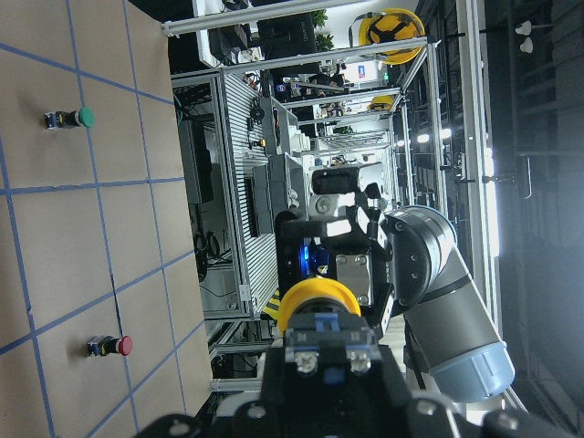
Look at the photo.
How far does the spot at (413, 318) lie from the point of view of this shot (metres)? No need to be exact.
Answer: about 0.41 m
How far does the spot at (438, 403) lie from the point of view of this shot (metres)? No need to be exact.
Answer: about 0.11 m
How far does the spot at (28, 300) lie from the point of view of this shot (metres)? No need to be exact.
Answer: about 0.71 m
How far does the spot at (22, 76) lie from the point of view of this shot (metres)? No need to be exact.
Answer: about 0.73 m
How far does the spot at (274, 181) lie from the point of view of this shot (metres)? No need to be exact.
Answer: about 2.31 m
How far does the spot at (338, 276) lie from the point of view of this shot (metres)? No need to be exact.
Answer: about 0.26 m
